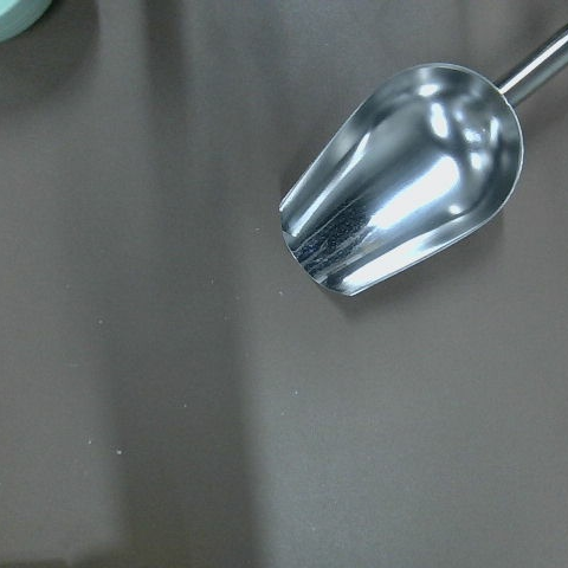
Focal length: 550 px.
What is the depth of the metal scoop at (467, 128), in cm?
30.4
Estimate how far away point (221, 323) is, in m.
0.34
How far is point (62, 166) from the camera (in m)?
0.34
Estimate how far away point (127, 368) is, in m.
0.34
